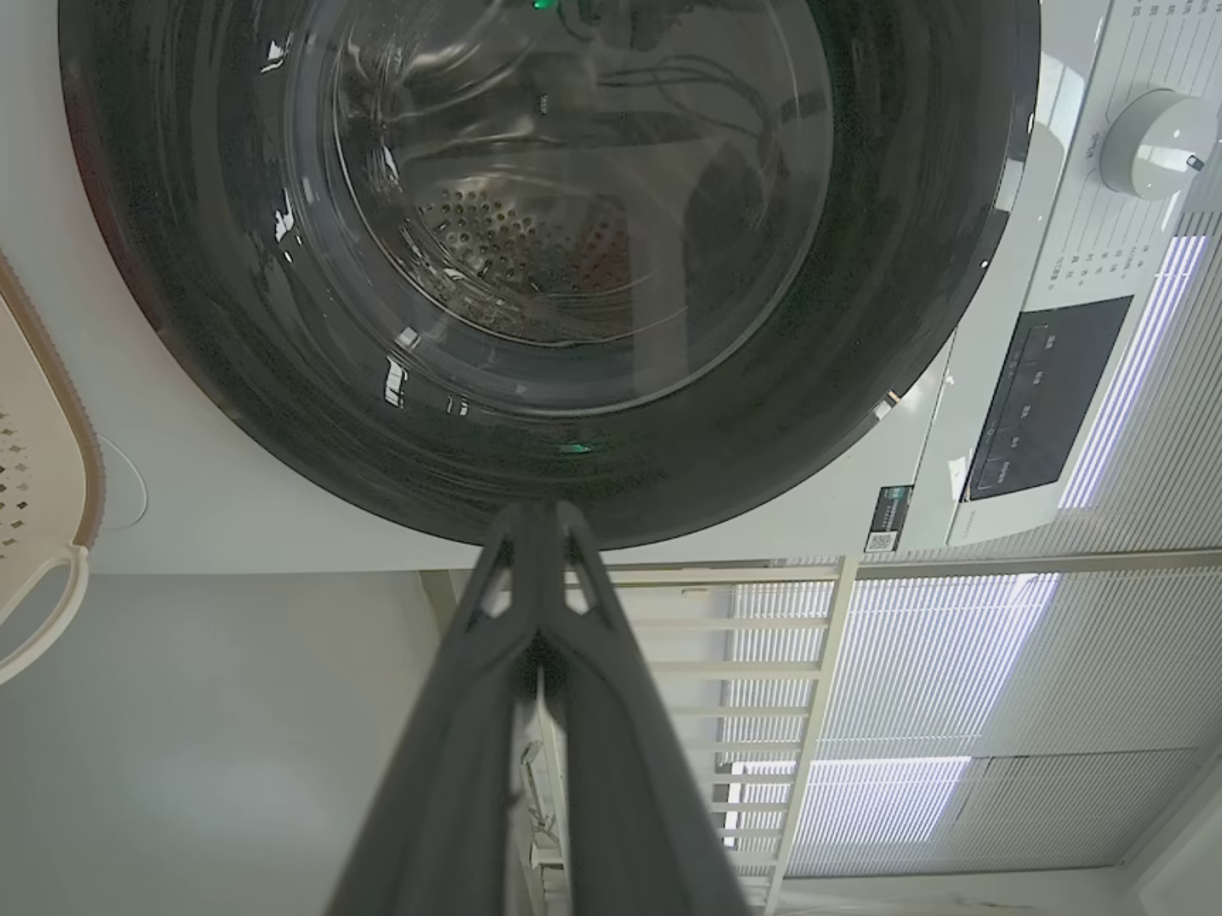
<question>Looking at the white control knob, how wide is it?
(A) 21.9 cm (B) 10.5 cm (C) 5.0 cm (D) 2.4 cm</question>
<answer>C</answer>
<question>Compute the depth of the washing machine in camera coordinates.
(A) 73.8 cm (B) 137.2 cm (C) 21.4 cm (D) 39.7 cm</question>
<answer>D</answer>
